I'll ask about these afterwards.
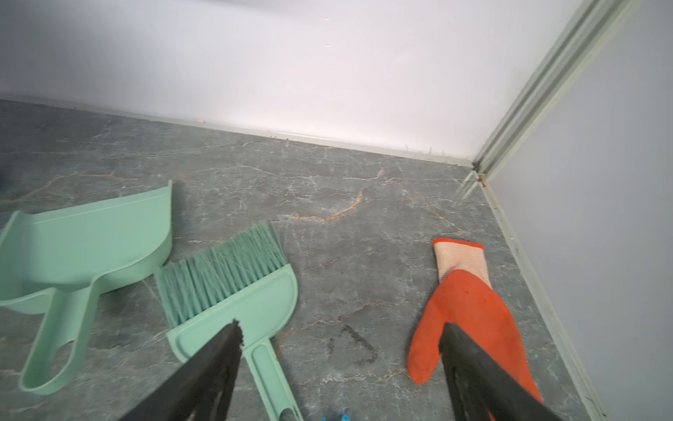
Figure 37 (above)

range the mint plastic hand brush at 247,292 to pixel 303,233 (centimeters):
9.1
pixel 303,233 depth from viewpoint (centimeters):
30.4
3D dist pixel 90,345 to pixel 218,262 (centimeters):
11.3
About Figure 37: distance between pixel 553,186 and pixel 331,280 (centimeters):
35.1
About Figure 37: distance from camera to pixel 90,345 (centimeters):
20.4
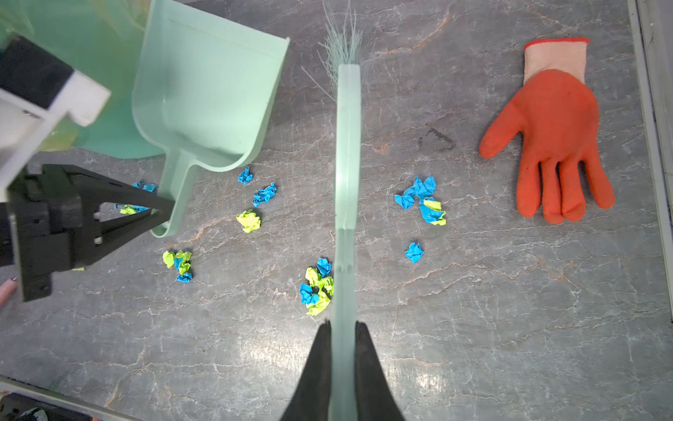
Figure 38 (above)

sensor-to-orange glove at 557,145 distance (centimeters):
27.5
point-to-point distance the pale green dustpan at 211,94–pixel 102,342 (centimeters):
44.8
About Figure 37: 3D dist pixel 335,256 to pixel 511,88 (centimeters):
38.6
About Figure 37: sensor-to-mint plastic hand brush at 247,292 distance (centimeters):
24.4
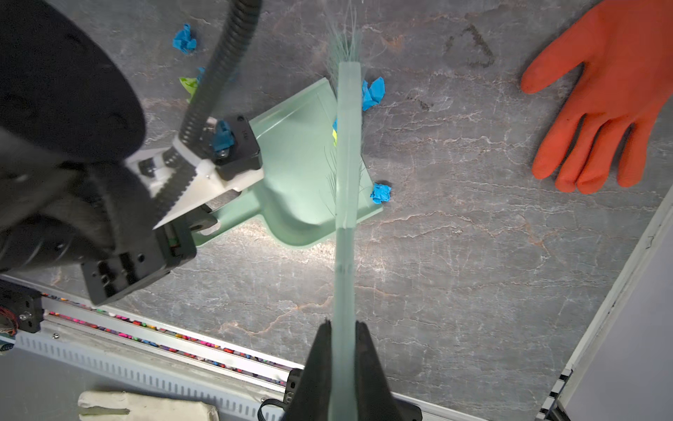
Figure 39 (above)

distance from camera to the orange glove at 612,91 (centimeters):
20.7
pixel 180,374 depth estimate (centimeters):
37.4
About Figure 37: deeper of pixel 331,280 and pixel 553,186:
pixel 553,186
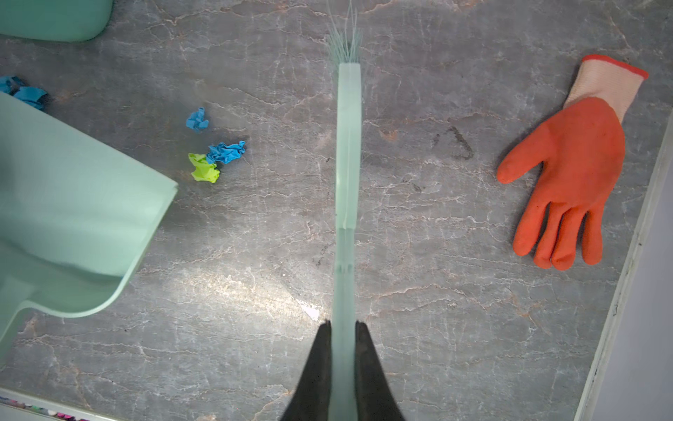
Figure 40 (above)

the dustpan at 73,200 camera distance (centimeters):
20.4
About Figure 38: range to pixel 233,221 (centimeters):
38.0
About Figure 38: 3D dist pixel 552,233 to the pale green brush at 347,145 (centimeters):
31.9
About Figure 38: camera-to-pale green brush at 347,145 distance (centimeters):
9.4
